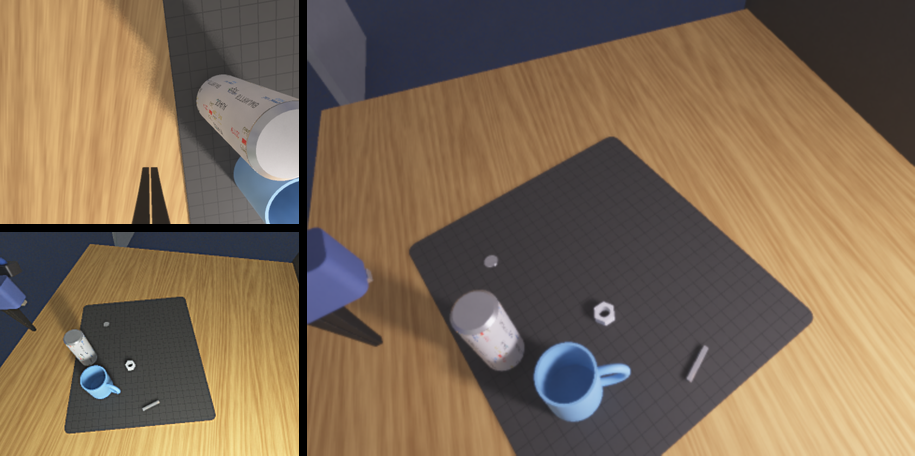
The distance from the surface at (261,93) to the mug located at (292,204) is 0.18 m.
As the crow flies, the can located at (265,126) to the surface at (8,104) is 0.25 m.
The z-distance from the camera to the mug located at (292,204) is 0.29 m.
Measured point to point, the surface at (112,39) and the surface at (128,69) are 0.03 m apart.
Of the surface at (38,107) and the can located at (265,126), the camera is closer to the can located at (265,126).
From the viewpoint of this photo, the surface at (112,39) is 0.26 m away.
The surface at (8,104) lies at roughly 0.27 m from the camera.
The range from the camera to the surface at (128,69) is 0.27 m.
